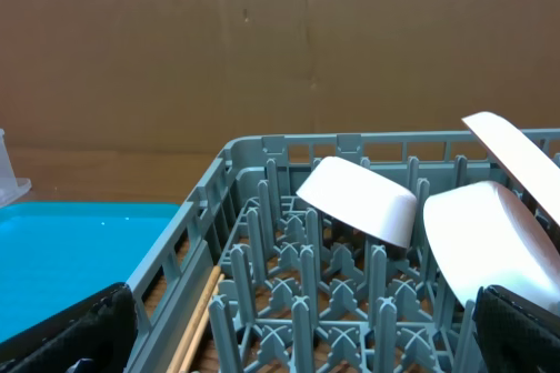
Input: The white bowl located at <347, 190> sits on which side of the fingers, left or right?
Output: right
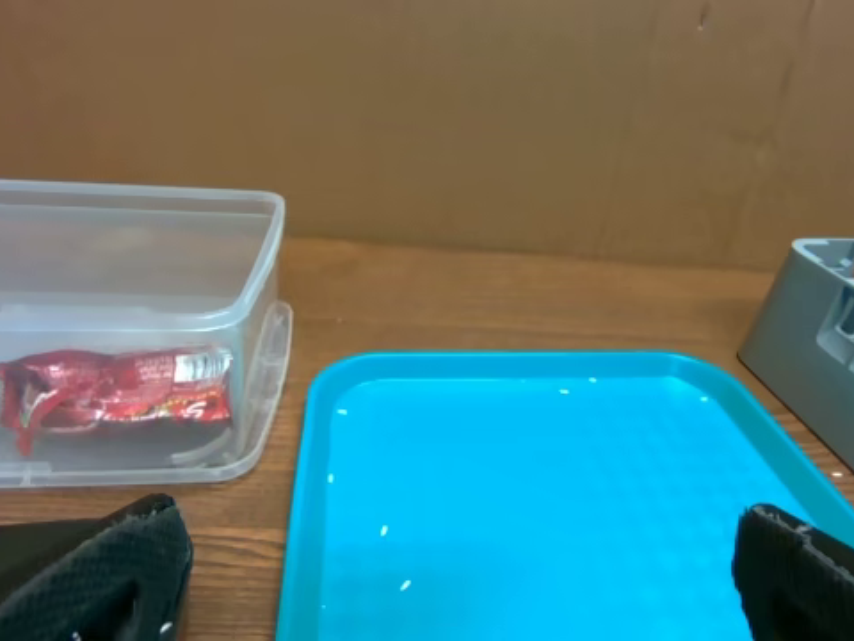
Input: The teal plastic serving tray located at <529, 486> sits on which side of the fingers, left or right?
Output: right
